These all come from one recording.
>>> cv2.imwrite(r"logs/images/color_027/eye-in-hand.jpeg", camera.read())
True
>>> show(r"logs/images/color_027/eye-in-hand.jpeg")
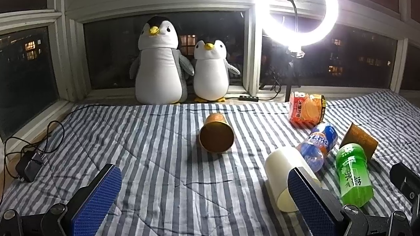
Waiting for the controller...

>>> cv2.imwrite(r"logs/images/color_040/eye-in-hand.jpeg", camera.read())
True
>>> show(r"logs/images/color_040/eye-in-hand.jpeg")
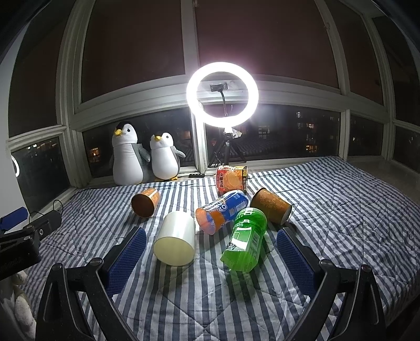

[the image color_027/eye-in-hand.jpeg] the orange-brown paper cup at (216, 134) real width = 74 mm.
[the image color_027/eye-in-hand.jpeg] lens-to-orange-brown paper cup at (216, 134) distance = 425 mm.
